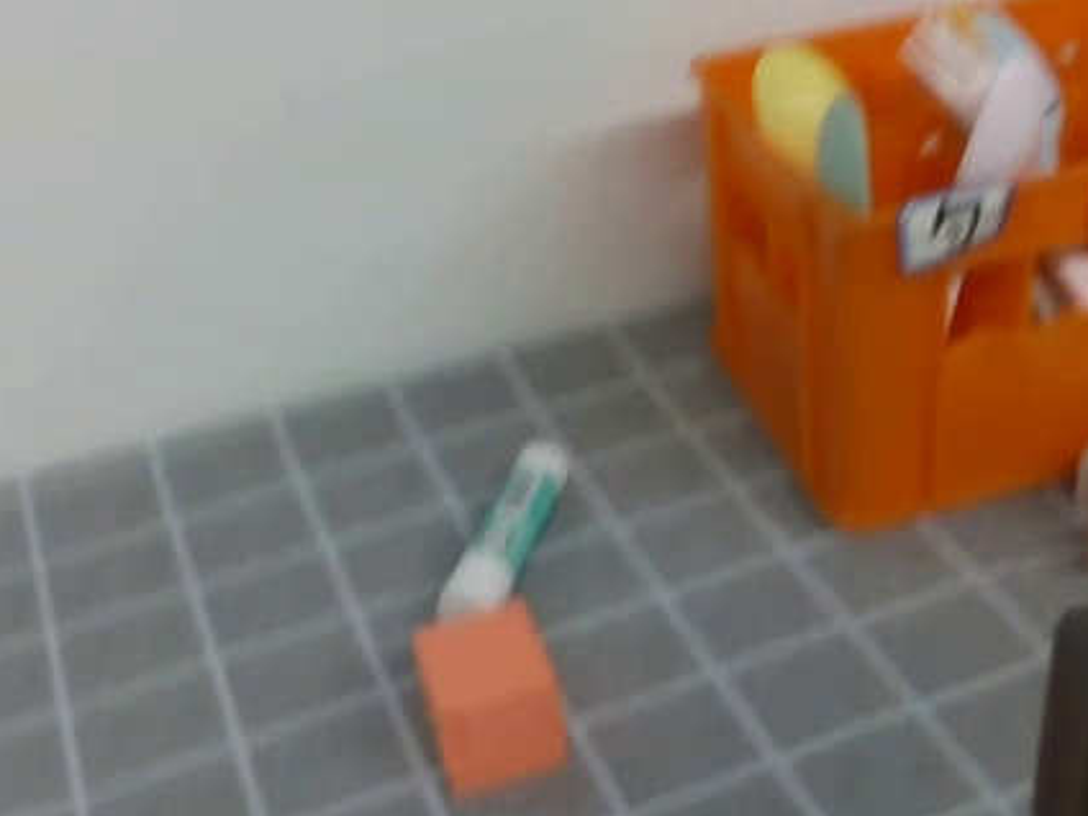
Input: What would you say the width of the small orange cube is in centimeters? Spell it out.
Output: Four centimetres.
